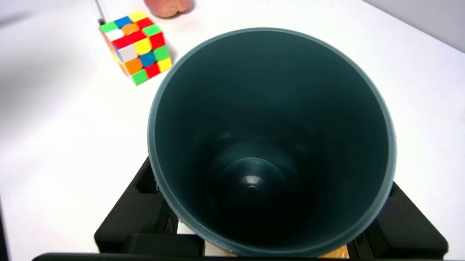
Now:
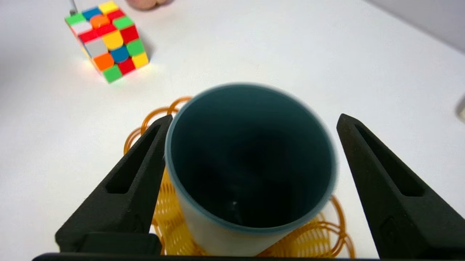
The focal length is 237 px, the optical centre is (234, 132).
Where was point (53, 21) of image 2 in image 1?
[83, 30]
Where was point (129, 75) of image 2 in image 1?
[154, 78]
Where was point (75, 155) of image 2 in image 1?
[108, 152]
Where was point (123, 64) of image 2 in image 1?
[150, 68]
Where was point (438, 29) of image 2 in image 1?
[451, 32]
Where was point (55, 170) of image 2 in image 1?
[90, 165]
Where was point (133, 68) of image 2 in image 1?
[158, 72]
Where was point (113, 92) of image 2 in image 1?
[140, 93]
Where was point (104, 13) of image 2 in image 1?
[134, 22]
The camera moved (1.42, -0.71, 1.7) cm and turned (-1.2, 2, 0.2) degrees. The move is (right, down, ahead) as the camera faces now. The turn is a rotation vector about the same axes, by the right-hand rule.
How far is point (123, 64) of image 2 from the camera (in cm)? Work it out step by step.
Match in image 1: (150, 68)
Lens distortion: small
Corrected for the turn = (150, 68) rotated by (1.2, -2, -0.2) degrees = (140, 62)
Shift in x = 140 − 123 = 17 px
Pixels from centre = 140 − 234 = -94 px
Depth = (focal length × move right − pixels from centre × move ahead) ÷ shift = (237 × 1.42 − (-94) × 1.7) ÷ 17 = (336.54 − (-159.8)) ÷ 17 = 496.34 ÷ 17 = 29.2 cm
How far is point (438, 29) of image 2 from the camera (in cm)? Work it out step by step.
Match in image 1: (451, 32)
Lens distortion: small
Corrected for the turn = (451, 32) rotated by (1.2, -2, -0.2) degrees = (438, 29)
Shift in x = 438 − 438 = 0 px, too small to triangulate
Depth by eye ≈ 33.7 cm
